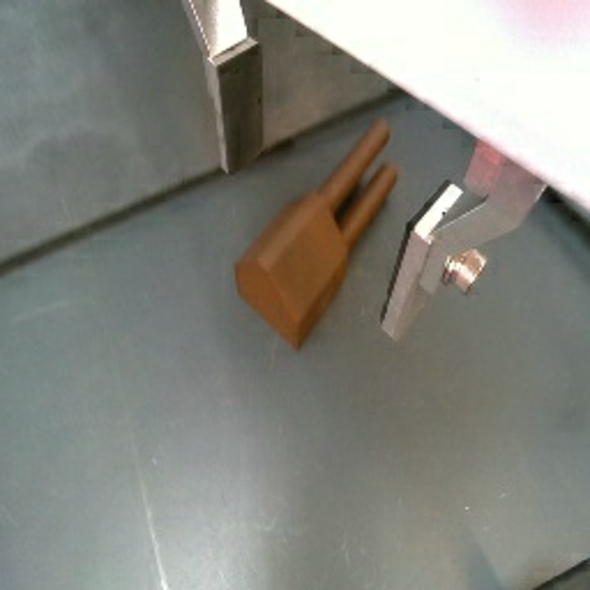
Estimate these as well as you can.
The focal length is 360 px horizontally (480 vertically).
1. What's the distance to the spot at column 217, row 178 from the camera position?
8.9 in
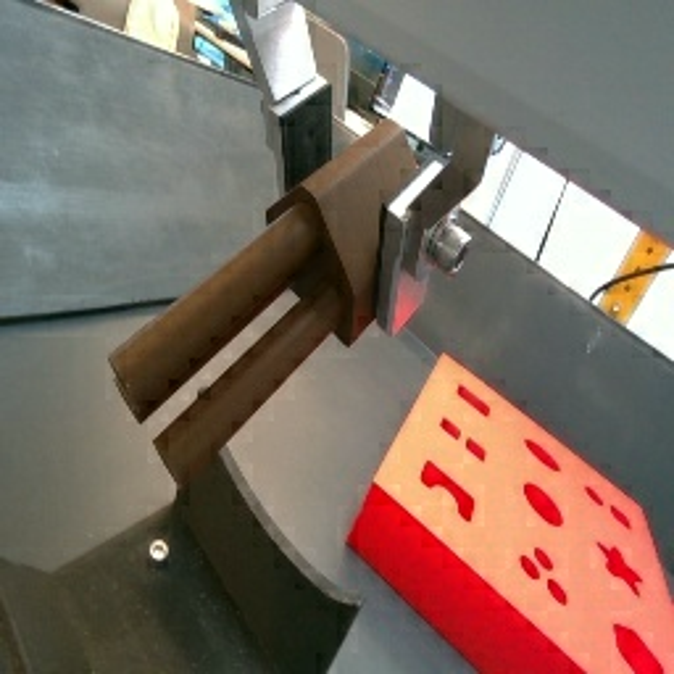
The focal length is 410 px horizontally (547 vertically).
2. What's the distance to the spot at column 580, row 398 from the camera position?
19.5 in
